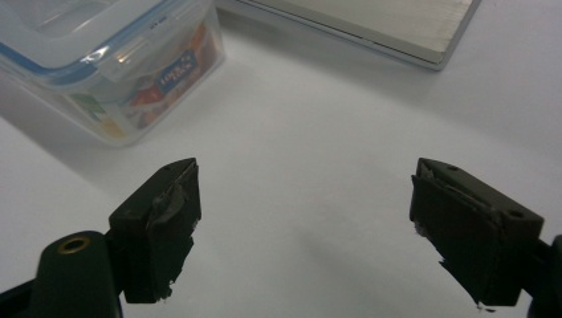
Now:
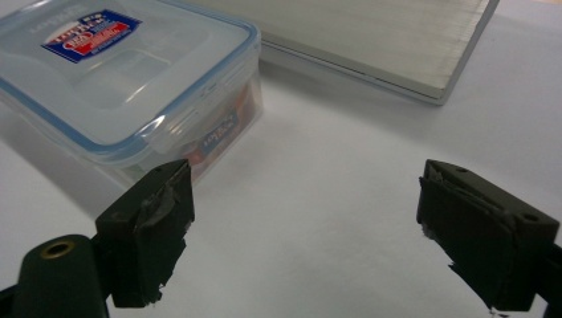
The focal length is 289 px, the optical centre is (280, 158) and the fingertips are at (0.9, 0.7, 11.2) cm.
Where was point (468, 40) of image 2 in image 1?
[469, 3]
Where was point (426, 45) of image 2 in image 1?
[426, 8]
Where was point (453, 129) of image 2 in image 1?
[451, 94]
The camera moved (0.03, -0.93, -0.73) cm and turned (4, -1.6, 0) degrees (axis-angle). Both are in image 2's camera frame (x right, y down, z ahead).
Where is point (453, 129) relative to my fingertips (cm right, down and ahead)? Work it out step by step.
Same point in image 1: (451, 94)
Lens distortion: small
With the camera's turn undone = (451, 94) rotated by (-4, 1.6, 0) degrees = (460, 114)
Shift in y = 114 − 129 = -15 px
Pixels from centre = 114 − 158 = -44 px
Depth = (focal length × move down − pixels from centre × move ahead) ÷ shift = (289 × (-0.93) − (-44) × (-0.73)) ÷ (-15) = (-268.77 − 32.12) ÷ (-15) = -300.89 ÷ (-15) = 20.1 cm
Right of the camera ≈ 12.2 cm
Down from the camera ≈ -2.1 cm
From the fingertips = (right, down, depth) − fingertips = (12.2, -2.1, 20.1) − (0.9, 0.7, 11.2) = (11.3, -2.8, 8.9) cm
Would the fingertips close on that exact spot? no
